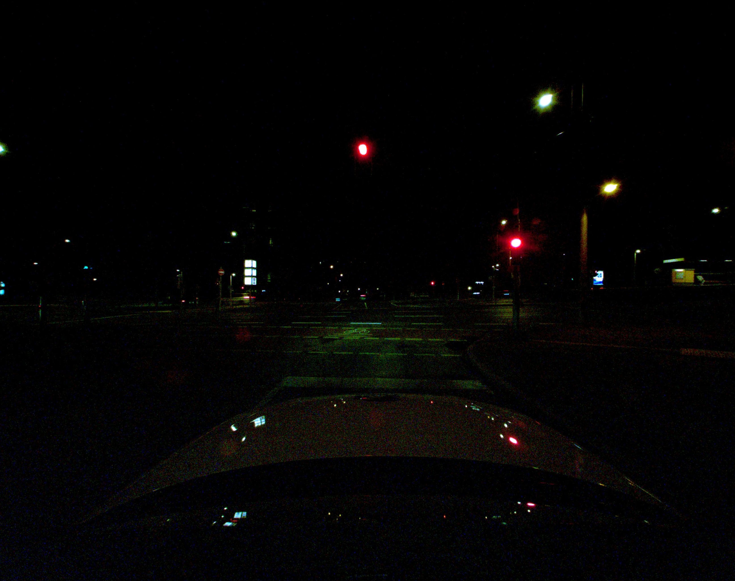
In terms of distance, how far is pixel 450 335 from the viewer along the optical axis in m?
9.78

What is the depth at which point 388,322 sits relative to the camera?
13.7 meters

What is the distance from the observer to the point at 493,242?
48198mm

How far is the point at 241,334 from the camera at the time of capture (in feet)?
32.7

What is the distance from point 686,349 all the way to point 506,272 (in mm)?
45946

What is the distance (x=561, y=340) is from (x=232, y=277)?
63.6 m

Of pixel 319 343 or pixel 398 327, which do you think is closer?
pixel 319 343

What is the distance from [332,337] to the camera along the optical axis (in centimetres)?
919

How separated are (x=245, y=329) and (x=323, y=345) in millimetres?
5123

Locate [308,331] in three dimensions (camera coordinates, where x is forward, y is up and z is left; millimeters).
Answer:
(10751, -1646, 2486)

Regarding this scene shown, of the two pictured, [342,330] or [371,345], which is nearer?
[371,345]

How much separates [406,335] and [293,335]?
4022 mm

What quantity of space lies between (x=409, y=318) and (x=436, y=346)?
7731 millimetres

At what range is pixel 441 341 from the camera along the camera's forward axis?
8716 millimetres

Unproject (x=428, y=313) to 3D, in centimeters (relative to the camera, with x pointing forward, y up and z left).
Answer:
(1818, -161, -368)

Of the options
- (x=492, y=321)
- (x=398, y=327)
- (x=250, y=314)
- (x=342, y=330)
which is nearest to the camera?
(x=342, y=330)

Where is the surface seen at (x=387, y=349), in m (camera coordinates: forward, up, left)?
(7.37, -1.60, -0.39)

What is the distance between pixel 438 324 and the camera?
42.8 feet

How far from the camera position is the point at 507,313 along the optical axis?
17660 mm

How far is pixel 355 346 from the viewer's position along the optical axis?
25.6ft

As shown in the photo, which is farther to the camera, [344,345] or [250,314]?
[250,314]

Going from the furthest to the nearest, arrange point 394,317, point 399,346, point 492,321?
1. point 394,317
2. point 492,321
3. point 399,346

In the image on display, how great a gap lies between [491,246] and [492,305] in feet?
98.1
